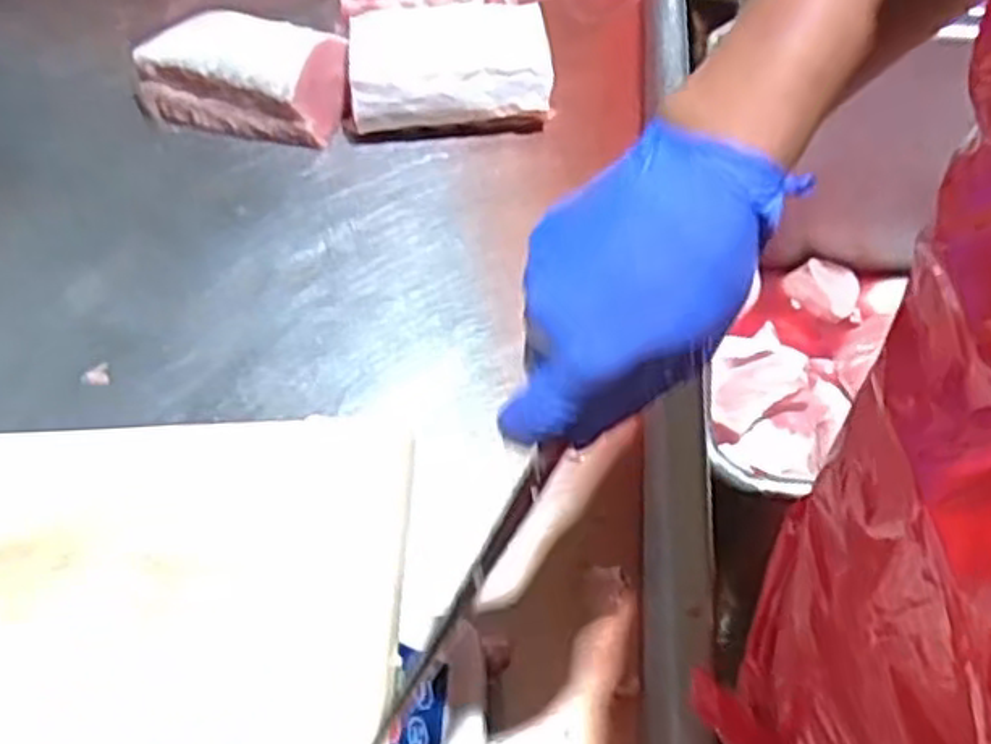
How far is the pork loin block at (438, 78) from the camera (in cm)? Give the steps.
Edge pixels: (346, 76), (552, 61)
Physical size ≈ 19.0 cm
Size in pixels = √((552 - 346)² + (76 - 61)²) = 207 px
Focal length ≈ 990 px
Distance from the camera = focal length × physical size / size in pixels = 990 × 19.0 / 207 = 90.9 cm
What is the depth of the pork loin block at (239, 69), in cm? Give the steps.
Edge pixels: (131, 55), (347, 94)
Physical size ≈ 20.3 cm
Size in pixels = √((347 - 131)² + (94 - 55)²) = 219 px
Distance from the camera = focal length × physical size / size in pixels = 990 × 20.3 / 219 = 91.8 cm
